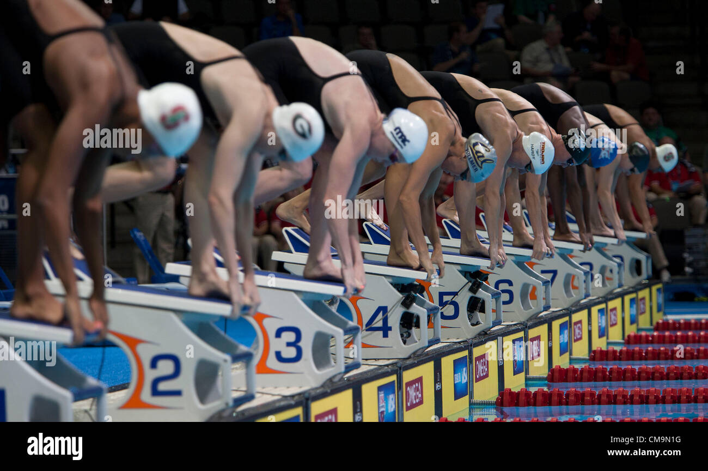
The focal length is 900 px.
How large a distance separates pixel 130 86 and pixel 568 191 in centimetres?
621

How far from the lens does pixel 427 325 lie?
5109mm

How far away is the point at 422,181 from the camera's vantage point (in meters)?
5.41

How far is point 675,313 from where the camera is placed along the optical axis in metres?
11.4

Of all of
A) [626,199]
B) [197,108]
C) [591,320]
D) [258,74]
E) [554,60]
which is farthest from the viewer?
[554,60]

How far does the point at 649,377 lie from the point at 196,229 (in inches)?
169

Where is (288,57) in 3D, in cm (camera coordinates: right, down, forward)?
(-32, -89, 447)

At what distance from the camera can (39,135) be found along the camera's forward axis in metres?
3.08

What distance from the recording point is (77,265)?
351cm

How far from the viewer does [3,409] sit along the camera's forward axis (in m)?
2.98

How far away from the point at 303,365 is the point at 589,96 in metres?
10.1

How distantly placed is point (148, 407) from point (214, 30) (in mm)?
9467

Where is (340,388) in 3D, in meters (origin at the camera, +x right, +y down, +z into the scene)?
(-0.06, 0.68, 4.02)

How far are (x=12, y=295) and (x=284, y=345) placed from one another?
2.59m

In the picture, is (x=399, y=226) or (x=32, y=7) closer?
(x=32, y=7)

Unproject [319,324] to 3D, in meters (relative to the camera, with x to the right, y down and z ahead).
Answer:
(-0.16, 0.40, 4.11)

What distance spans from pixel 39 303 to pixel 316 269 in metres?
1.71

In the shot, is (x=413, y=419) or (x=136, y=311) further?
(x=413, y=419)

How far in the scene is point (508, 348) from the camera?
6.24 m

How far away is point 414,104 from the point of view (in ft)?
18.7

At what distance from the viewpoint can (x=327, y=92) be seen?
174 inches

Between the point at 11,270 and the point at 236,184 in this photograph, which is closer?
the point at 236,184

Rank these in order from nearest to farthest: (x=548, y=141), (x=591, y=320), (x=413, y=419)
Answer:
(x=413, y=419), (x=548, y=141), (x=591, y=320)
